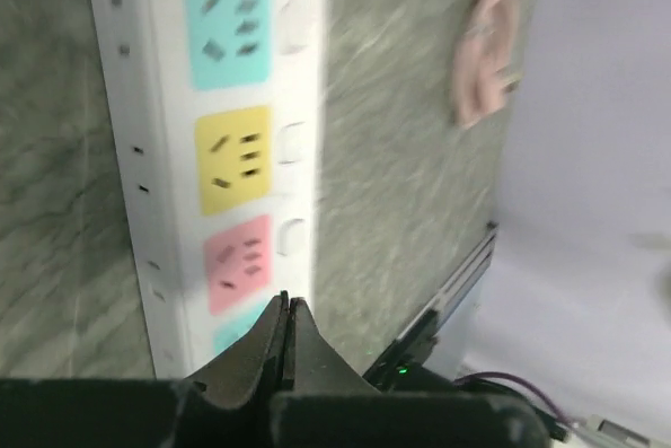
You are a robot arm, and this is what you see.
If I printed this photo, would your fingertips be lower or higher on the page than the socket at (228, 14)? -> lower
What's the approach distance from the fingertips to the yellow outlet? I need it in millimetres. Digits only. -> 44
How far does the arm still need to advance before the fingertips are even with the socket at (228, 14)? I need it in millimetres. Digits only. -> 58
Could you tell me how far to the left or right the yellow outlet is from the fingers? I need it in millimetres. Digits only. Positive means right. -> -21
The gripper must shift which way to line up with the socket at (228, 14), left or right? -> left
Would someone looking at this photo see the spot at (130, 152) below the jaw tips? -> no
